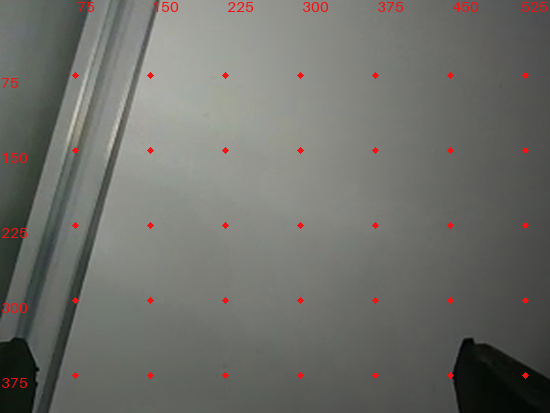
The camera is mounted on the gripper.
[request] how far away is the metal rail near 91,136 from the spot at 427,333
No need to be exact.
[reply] approximately 17 centimetres
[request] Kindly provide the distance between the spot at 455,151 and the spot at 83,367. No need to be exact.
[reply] approximately 18 centimetres
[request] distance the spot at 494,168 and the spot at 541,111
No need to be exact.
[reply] approximately 3 centimetres
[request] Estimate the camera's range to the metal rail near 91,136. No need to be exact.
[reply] approximately 33 centimetres
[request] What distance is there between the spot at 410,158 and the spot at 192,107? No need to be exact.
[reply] approximately 9 centimetres
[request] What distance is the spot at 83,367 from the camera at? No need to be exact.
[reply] approximately 32 centimetres
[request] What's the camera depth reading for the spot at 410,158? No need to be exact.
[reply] approximately 29 centimetres
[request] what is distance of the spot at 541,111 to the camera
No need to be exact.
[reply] approximately 28 centimetres
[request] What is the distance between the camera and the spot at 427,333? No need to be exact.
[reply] approximately 28 centimetres
